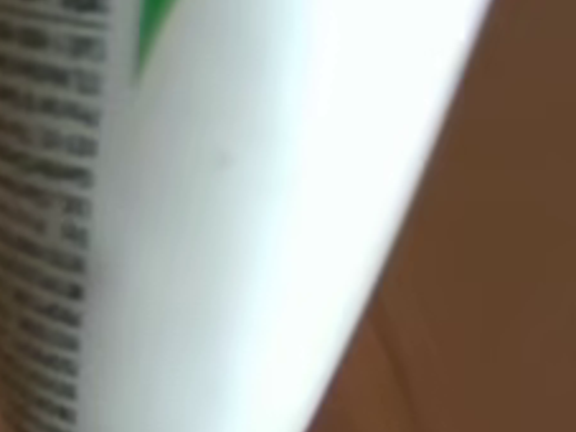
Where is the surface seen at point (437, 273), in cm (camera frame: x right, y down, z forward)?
(7.5, 3.0, 44.9)

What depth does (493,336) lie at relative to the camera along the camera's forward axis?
456 mm

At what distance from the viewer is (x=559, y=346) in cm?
43.4

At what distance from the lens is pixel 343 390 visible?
453 mm

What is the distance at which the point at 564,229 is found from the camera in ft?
1.261

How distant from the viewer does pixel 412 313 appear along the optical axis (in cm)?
48.1

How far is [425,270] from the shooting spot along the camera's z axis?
0.452 m

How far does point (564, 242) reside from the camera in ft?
1.279

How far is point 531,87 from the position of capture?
1.139 feet

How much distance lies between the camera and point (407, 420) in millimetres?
512
